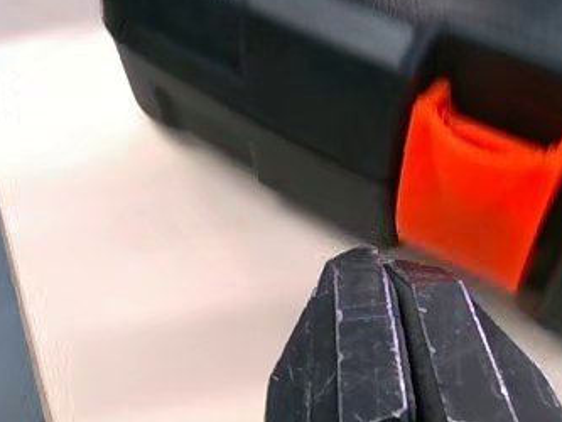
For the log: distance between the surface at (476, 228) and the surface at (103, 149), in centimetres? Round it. Approximately 11 cm
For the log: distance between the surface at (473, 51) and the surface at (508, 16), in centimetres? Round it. Approximately 1 cm
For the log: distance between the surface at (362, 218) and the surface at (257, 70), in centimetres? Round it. Approximately 4 cm
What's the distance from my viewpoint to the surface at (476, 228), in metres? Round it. Approximately 0.13 m
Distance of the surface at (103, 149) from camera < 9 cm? No
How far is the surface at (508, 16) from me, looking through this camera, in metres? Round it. Approximately 0.13 m
